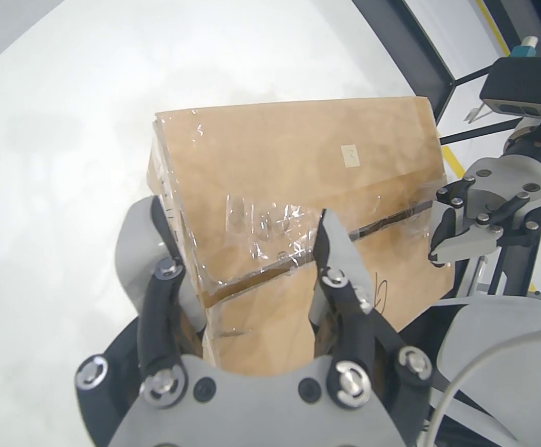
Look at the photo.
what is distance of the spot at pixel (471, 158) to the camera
About 1.742 meters.
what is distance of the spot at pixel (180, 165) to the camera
About 0.150 meters.
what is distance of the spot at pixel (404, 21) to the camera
About 0.845 meters.
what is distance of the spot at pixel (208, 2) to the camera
About 0.321 meters.
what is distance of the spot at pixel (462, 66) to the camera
About 1.720 meters.
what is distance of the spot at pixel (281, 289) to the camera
About 0.181 meters.
